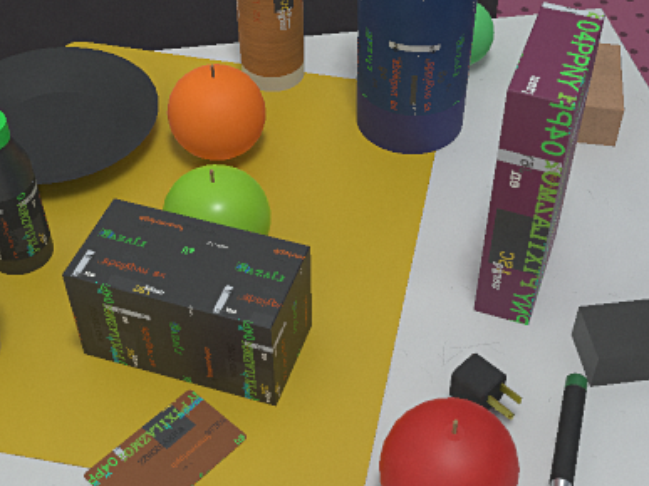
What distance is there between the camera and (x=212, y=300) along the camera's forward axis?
0.633 m

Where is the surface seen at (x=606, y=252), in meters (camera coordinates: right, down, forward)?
(0.207, 0.007, 0.769)

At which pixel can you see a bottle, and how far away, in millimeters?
(2, 193), 699 millimeters

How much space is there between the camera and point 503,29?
3.142 ft

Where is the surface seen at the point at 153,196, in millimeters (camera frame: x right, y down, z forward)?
(-129, -35, 808)

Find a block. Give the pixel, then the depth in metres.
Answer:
(621, 342), 0.673 metres

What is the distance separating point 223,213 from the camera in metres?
0.708

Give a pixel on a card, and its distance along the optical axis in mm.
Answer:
[165, 458], 652 mm

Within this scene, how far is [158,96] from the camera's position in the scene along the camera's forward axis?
2.919 feet

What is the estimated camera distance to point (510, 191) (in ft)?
2.105

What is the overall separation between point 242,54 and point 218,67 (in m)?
0.082

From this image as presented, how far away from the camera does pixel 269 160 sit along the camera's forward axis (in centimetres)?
83.6

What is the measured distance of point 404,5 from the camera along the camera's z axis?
0.740 meters

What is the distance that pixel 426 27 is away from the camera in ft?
2.465
